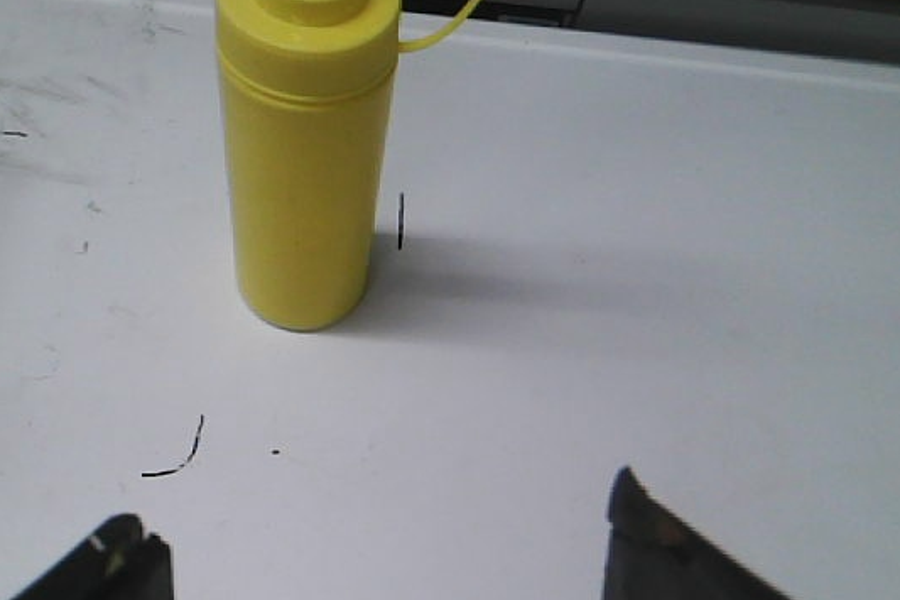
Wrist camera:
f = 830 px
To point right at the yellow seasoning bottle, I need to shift 2.3 cm to the left and 7.0 cm up.
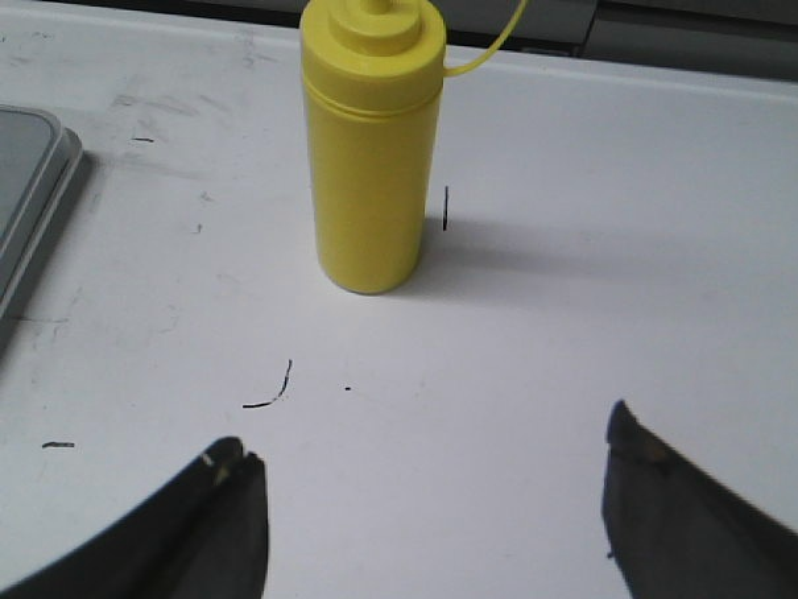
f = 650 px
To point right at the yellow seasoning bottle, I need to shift 2.2 cm to the left and 7.2 cm up.
